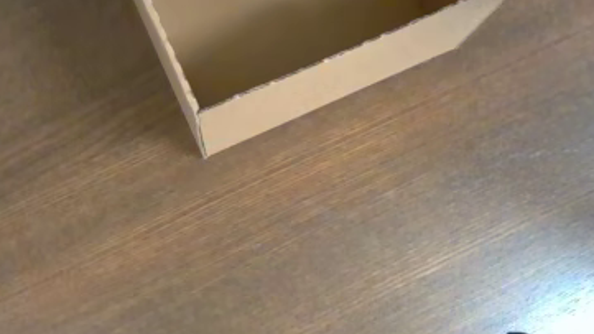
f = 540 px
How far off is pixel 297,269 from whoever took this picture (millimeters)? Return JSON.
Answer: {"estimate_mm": 351}
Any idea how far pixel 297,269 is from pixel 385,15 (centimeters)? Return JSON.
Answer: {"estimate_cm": 18.8}
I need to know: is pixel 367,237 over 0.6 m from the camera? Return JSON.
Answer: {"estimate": false}
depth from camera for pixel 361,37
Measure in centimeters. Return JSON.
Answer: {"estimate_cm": 38.3}
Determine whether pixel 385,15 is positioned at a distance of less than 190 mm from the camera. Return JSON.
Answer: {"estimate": false}
